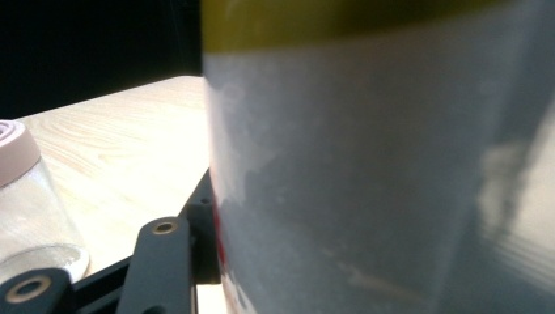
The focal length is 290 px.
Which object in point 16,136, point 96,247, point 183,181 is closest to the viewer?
point 16,136

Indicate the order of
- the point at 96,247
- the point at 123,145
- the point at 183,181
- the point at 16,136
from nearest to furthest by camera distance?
the point at 16,136, the point at 96,247, the point at 183,181, the point at 123,145

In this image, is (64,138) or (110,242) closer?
(110,242)

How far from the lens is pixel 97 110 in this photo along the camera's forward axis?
498mm

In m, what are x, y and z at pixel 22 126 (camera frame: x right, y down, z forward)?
(-0.133, -0.016, 0.148)

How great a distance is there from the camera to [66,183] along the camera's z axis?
0.28 metres

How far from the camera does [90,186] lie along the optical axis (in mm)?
276

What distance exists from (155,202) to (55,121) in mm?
353

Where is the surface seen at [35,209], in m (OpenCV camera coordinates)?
(-0.121, 0.027, 0.142)

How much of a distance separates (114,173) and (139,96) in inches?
12.91

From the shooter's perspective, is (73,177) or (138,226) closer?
(138,226)

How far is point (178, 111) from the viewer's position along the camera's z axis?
0.47 meters

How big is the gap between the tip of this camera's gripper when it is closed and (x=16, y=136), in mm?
136

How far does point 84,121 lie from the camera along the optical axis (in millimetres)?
454

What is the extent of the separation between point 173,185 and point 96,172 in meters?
0.10

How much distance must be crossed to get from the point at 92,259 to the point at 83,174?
146 millimetres

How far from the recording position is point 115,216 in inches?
9.01

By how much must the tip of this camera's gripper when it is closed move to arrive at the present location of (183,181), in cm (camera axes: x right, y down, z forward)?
(-9.8, 1.7, 15.9)

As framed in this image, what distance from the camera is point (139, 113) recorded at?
0.47 meters

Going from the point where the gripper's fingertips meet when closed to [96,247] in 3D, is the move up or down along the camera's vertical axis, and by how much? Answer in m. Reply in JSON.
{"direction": "down", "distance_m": 0.057}

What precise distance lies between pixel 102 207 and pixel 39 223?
0.10 meters

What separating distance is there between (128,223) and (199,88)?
1.410ft

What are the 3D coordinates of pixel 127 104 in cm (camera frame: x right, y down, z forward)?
(-27.7, -9.8, 52.6)

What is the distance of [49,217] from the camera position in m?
0.15

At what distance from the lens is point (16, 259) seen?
0.446ft

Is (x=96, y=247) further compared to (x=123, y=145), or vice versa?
(x=123, y=145)
